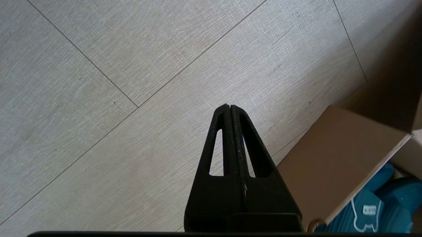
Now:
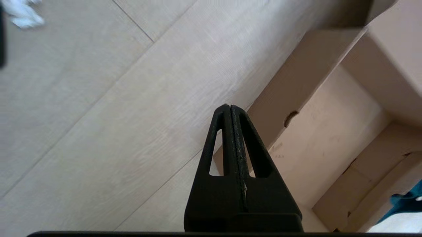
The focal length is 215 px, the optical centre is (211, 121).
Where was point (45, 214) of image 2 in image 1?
out of view
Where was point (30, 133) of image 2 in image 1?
out of view
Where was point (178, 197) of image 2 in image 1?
out of view
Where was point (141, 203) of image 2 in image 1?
out of view
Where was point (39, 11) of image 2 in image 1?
out of view
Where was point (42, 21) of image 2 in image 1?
out of view
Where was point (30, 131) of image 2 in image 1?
out of view
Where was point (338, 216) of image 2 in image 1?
out of view
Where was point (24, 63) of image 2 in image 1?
out of view
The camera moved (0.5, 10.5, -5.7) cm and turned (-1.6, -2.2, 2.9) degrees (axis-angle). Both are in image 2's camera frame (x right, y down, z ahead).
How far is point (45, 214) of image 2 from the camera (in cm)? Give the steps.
Match in image 1: out of view, so can't triangulate
Depth ≈ 40.6 cm
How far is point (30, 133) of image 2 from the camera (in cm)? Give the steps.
Match in image 1: out of view, so can't triangulate
Depth ≈ 36.3 cm
